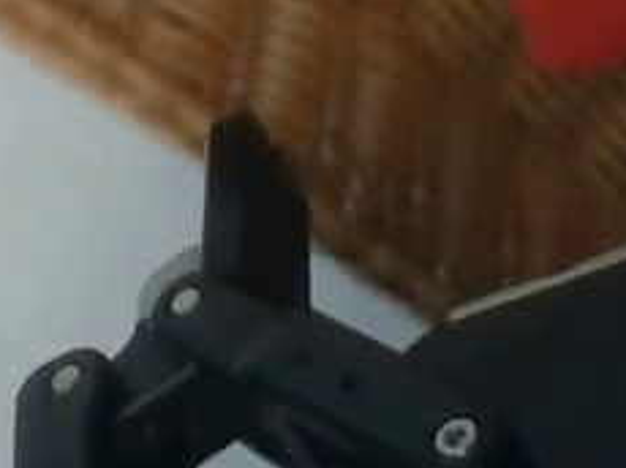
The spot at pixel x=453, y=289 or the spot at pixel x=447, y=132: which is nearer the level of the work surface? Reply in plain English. Of the spot at pixel x=453, y=289 and the spot at pixel x=447, y=132, the spot at pixel x=447, y=132 is lower.
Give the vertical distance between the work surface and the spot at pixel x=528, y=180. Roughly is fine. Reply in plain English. Relative to the work surface, the height of the spot at pixel x=528, y=180 is 3 cm.
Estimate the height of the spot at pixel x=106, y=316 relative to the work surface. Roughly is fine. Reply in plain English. Relative to the work surface, the height of the spot at pixel x=106, y=316 is 0 cm.
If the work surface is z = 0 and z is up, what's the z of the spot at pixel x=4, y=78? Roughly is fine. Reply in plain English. Relative to the work surface, the height of the spot at pixel x=4, y=78 is 0 cm.
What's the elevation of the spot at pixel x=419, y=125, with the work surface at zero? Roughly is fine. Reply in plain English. The spot at pixel x=419, y=125 is 3 cm above the work surface.
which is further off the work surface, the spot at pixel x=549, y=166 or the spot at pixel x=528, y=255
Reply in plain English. Of the spot at pixel x=549, y=166 and the spot at pixel x=528, y=255, the spot at pixel x=528, y=255 is higher.
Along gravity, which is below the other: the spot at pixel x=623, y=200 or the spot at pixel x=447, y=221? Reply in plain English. Of the spot at pixel x=623, y=200 and the spot at pixel x=447, y=221, the spot at pixel x=623, y=200 is lower.
